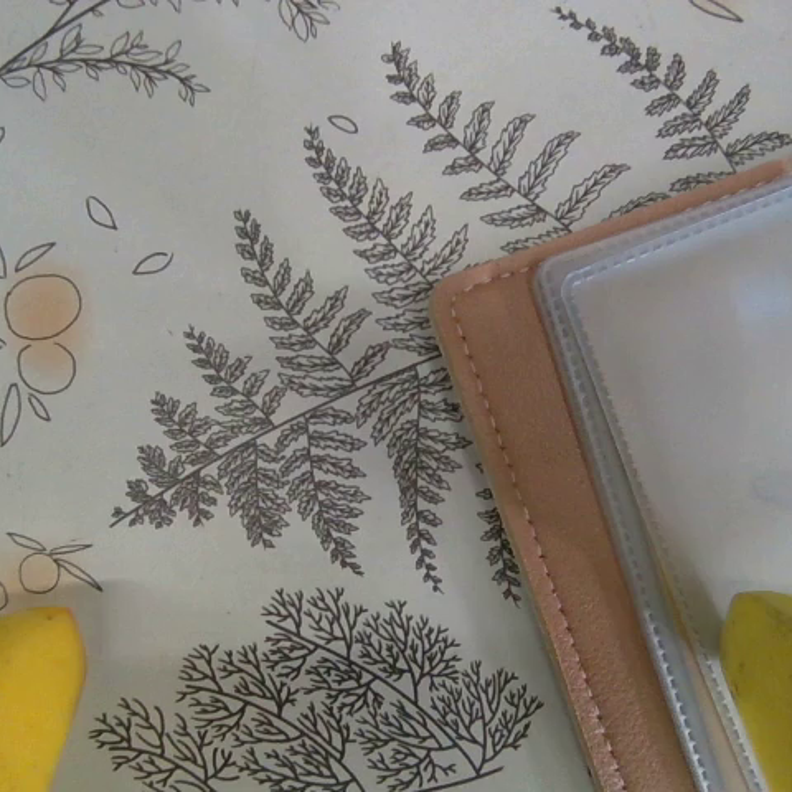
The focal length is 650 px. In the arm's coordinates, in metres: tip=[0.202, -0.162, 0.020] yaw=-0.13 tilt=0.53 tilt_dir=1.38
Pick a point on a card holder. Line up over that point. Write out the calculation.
Card holder: at (637, 685)
Going straight down, the gripper lands at: (398, 615)
Offset right in the picture ≈ 0.038 m
Offset up in the picture ≈ -0.011 m
Picture right, in the arm's axes = (cos(yaw), sin(yaw)) = (cos(-0.13), sin(-0.13)) = (0.992, -0.130)
Picture up, in the arm's axes = (-sin(yaw), cos(yaw)) = (0.130, 0.992)
Move = offset right × picture right + offset up × picture up = 0.038 × (0.992, -0.130) + (-0.011) × (0.130, 0.992) = (0.036, -0.016) m
Goal = tip + move = (0.202, -0.162) + (0.036, -0.016) = (0.238, -0.178) m
Distance to move = √(0.036² + (-0.016)²) = 0.039 m
Lined up before moving (within 0.02 m)? 0.039 ≥ 0.02, so no
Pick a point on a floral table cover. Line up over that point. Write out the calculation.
Floral table cover: at (160, 230)
Going straight down, the gripper lands at: (398, 615)
Offset right in the picture ≈ -0.038 m
Offset up in the picture ≈ 0.064 m
Picture right, in the arm's axes = (cos(yaw), sin(yaw)) = (cos(-0.13), sin(-0.13)) = (0.992, -0.130)
Picture up, in the arm's axes = (-sin(yaw), cos(yaw)) = (0.130, 0.992)
Move = offset right × picture right + offset up × picture up = -0.038 × (0.992, -0.130) + 0.064 × (0.130, 0.992) = (-0.029, 0.068) m
Goal = tip + move = (0.202, -0.162) + (-0.029, 0.068) = (0.173, -0.094) m
Distance to move = √((-0.029)² + 0.068²) = 0.074 m
Lined up before moving (within 0.02 m)? 0.074 ≥ 0.02, so no
